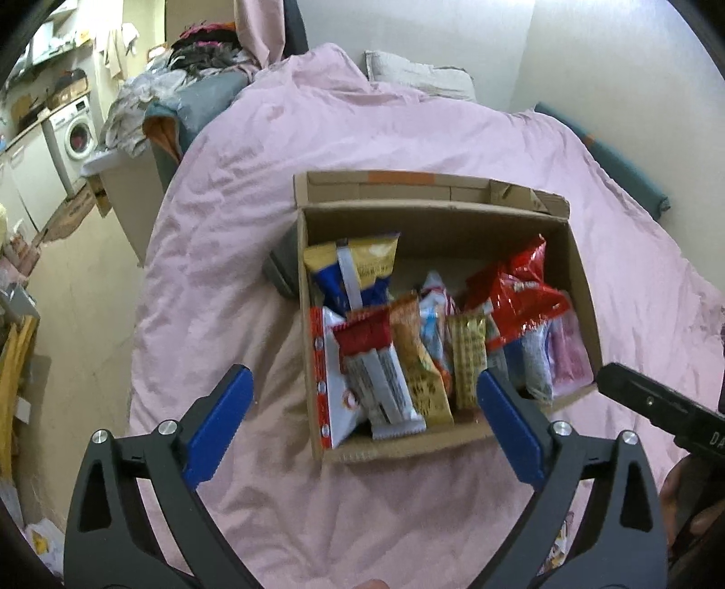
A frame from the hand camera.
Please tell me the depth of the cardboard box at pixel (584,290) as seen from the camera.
222 millimeters
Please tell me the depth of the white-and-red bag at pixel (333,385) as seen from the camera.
188 millimeters
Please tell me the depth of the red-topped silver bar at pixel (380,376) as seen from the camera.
179 millimeters
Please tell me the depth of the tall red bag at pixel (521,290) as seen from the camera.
203 millimeters
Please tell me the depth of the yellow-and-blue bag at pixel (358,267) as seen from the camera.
202 millimeters
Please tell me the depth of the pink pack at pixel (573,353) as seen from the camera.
222 millimeters
